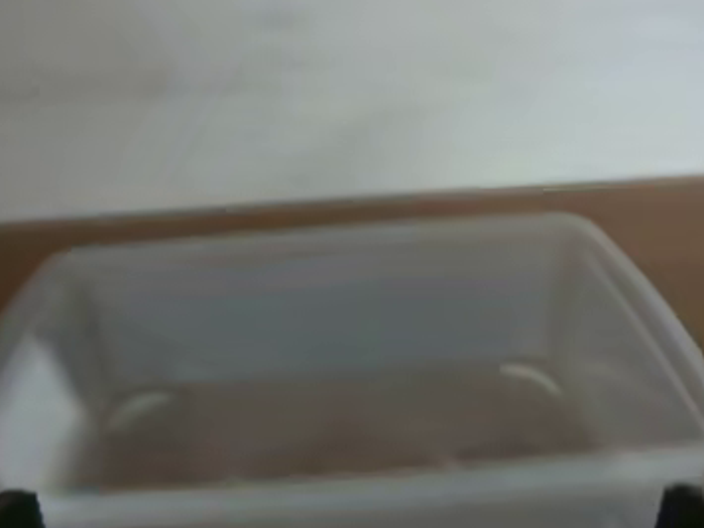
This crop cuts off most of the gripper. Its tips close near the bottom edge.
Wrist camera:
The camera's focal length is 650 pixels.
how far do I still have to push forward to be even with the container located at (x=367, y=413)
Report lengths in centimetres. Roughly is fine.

25 cm

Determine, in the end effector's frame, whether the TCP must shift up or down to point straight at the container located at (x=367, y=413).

down

